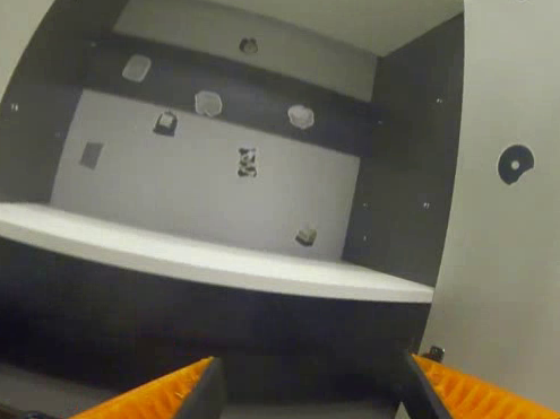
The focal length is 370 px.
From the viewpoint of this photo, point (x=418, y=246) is 17 inches away.
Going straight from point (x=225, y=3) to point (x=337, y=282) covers 22 inches.
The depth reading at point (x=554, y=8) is 9 inches.
